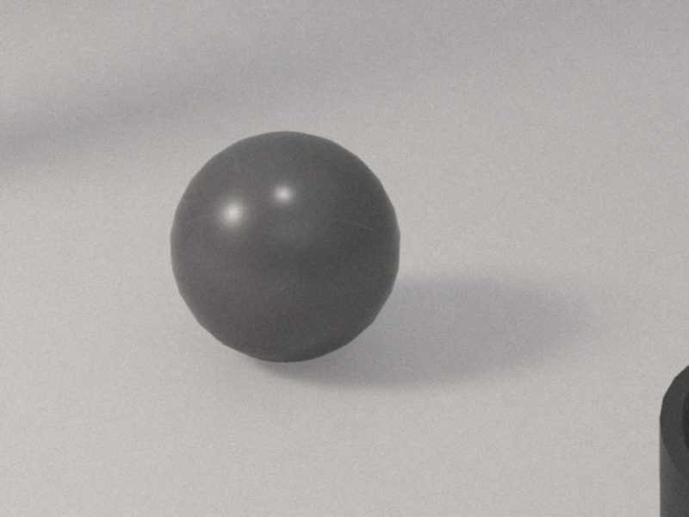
From this vantage point, how far off is the ball at (285, 246) (millimetres)? Format: JSON
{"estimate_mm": 410}
Looking at this photo, what's the depth of the surface at (648, 402) (millimetres)? Format: JSON
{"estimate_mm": 432}
I need to know which is nearer the camera, the surface at (475, 177) or the surface at (370, 250). Format: JSON
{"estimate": "surface at (370, 250)"}
How far is the surface at (391, 196) to the ball at (285, 246) (millimetres)? Format: JSON
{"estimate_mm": 162}
Measure the surface at (370, 250) to the surface at (270, 340), straight line. Give it in millimetres. Format: JSON
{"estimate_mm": 37}
Find the distance between the surface at (2, 477) and the camera. Give it in millimetres. Format: JSON
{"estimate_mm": 391}
Of the surface at (391, 196) and the surface at (276, 221), which is a longer way from the camera? Format: JSON
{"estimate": "surface at (391, 196)"}
Give me the range from the camera to the surface at (270, 340). Give it in millimetres. Format: JSON
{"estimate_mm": 424}
